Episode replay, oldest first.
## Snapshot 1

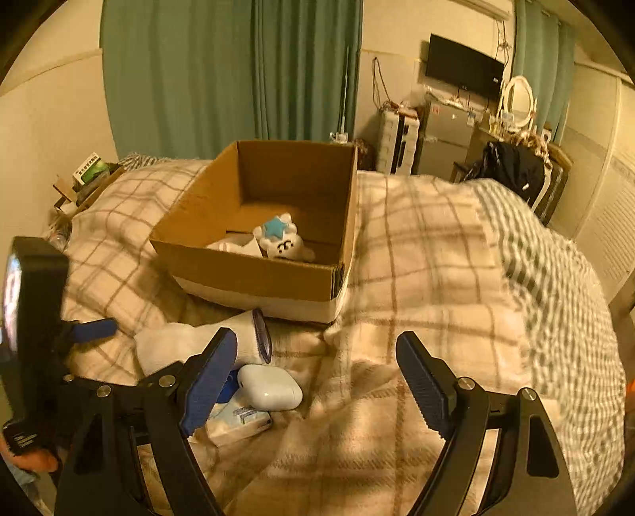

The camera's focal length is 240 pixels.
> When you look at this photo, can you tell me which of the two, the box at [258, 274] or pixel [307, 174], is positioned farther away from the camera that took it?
I'd go with pixel [307, 174].
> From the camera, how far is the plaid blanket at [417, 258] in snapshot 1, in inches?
About 10.7 inches.
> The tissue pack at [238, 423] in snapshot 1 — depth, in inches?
The camera is 6.1 inches from the tissue pack at [238, 423] in snapshot 1.
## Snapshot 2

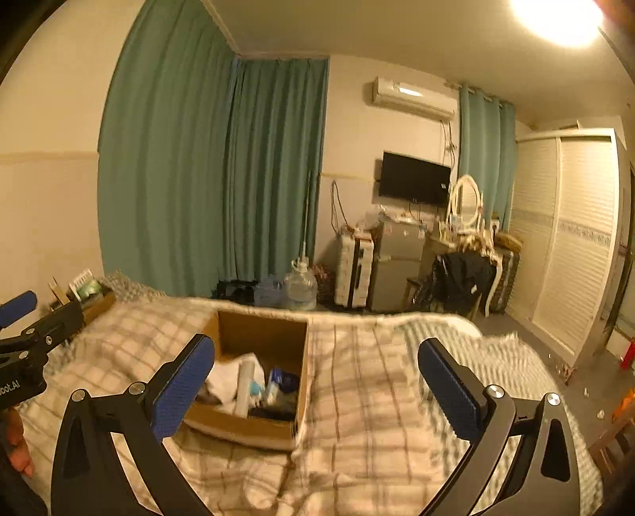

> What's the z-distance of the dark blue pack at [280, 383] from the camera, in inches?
14.3 inches from the camera.
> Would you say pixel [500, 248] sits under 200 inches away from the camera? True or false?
True.
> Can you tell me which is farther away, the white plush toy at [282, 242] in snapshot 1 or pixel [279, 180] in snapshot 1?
The more distant is pixel [279, 180] in snapshot 1.
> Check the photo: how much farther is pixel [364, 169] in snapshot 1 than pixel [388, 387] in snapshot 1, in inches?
Around 70.2 inches, I think.
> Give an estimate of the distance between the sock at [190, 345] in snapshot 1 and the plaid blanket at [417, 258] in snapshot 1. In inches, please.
approx 10.1 inches
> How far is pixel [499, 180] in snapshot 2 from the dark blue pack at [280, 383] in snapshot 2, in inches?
They're about 116.3 inches apart.
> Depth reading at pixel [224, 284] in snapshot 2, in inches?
Around 90.4 inches.
